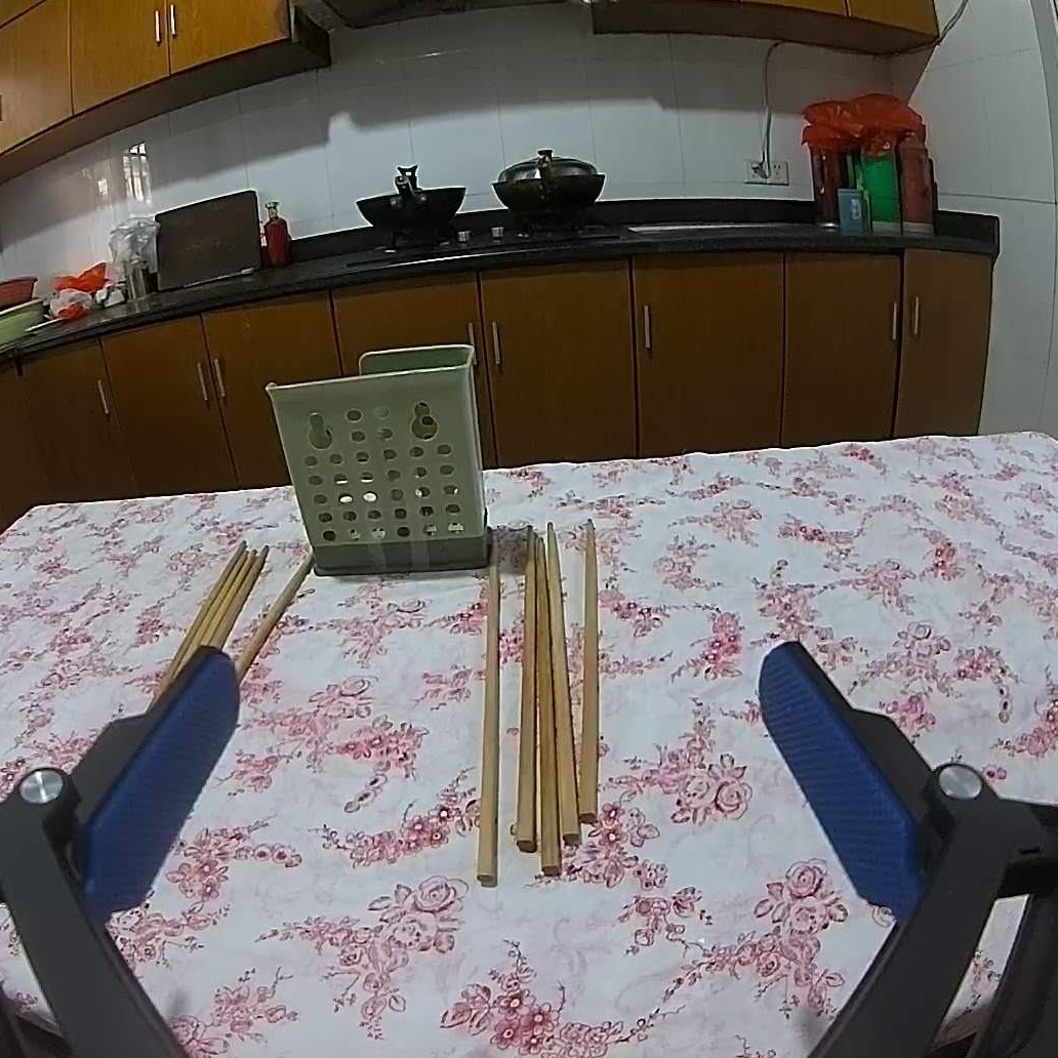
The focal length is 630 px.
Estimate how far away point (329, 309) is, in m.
1.527
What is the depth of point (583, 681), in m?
0.317
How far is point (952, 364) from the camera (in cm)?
151.7
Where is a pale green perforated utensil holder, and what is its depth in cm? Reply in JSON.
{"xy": [382, 450], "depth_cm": 40.0}
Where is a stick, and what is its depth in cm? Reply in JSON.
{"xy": [491, 658], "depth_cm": 33.6}
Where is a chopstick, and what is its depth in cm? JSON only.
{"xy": [554, 561], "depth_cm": 42.3}
